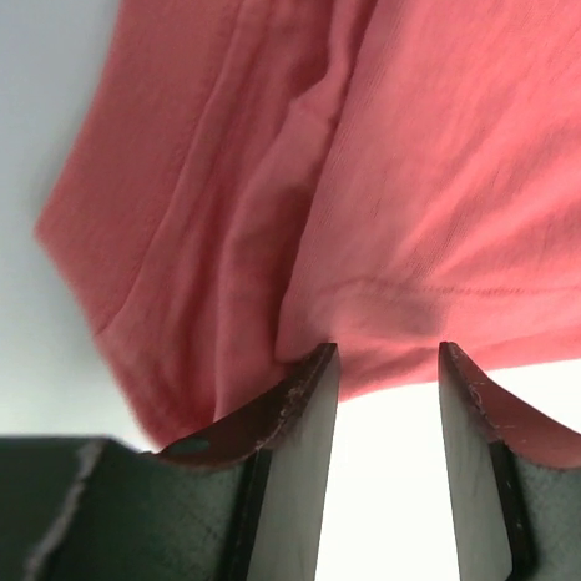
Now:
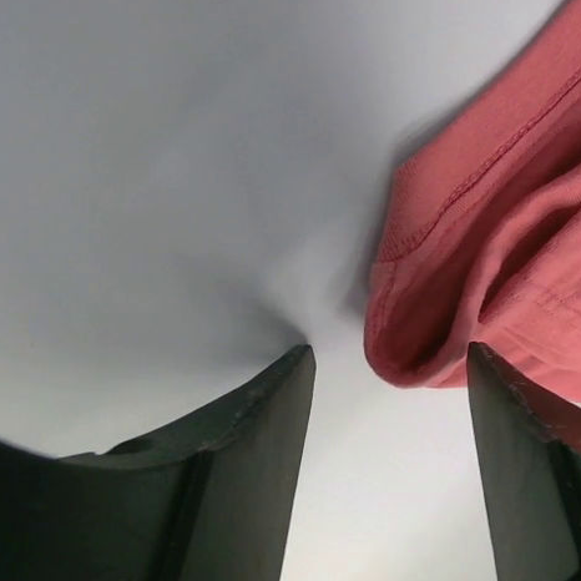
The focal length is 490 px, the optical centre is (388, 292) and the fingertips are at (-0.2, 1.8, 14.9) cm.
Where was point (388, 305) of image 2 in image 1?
[137, 374]
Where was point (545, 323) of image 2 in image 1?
[399, 314]
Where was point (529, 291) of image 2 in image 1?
[334, 293]
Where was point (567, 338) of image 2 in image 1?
[450, 319]
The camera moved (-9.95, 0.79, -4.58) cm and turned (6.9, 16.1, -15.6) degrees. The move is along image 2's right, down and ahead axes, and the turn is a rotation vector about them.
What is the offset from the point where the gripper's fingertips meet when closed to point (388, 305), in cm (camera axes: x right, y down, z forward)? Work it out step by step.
Match in image 1: (137, 374)
Lens distortion: small
With the camera's turn undone = (137, 374) rotated by (-6.9, -16.1, 15.6) degrees = (-107, 351)
Shift in x = -107 - 388 = -495 px
Pixels from centre = -107 - 388 = -495 px
Depth = (focal length * move right - pixels from centre * move ahead) / shift = (490 * (-9.95) - (-495) * (-4.58)) / (-495) = (-4875.5 - 2267.1) / (-495) = -7142.6 / (-495) = 14.4 cm
Right of the camera = (x - centre x) * depth / focal length = (388 - 388) * 14.4 / 490 = 0.0 cm
Down from the camera = (y - centre y) * depth / focal length = (305 - 292) * 14.4 / 490 = 0.4 cm
From the fingertips = (right, down, depth) - fingertips = (0.0, 0.4, 14.4) - (-0.2, 1.8, 14.9) = (0.2, -1.4, -0.5) cm
Would the fingertips close on that exact spot? maybe
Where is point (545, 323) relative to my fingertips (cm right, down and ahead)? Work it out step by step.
Match in image 1: (399, 314)
Lens distortion: small
With the camera's turn undone = (399, 314) rotated by (-6.9, -16.1, 15.6) degrees = (244, 358)
Shift in x = 244 - 545 = -301 px
Pixels from centre = 244 - 388 = -144 px
Depth = (focal length * move right - pixels from centre * move ahead) / shift = (490 * (-9.95) - (-144) * (-4.58)) / (-301) = (-4875.5 - 659.52) / (-301) = -5535.02 / (-301) = 18.4 cm
Right of the camera = (x - centre x) * depth / focal length = (545 - 388) * 18.4 / 490 = 5.9 cm
Down from the camera = (y - centre y) * depth / focal length = (323 - 292) * 18.4 / 490 = 1.2 cm
From the fingertips = (right, down, depth) - fingertips = (5.9, 1.2, 18.4) - (-0.2, 1.8, 14.9) = (6.1, -0.6, 3.5) cm
Would the fingertips close on that exact spot? no
